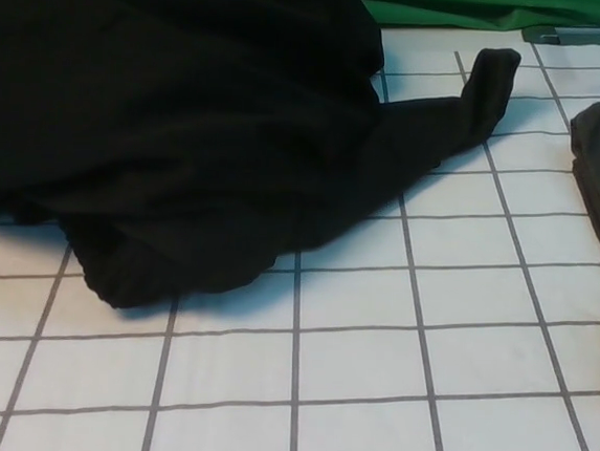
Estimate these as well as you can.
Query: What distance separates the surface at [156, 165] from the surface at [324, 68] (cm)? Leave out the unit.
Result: 13.3
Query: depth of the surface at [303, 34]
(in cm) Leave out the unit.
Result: 44.2
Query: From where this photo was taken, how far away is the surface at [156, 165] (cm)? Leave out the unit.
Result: 34.9
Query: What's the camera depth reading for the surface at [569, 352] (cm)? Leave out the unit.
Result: 34.2
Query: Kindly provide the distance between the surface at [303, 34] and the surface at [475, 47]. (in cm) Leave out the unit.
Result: 17.8
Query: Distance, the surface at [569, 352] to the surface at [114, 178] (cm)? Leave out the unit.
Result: 17.8
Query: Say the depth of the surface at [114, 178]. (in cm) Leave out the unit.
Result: 35.2
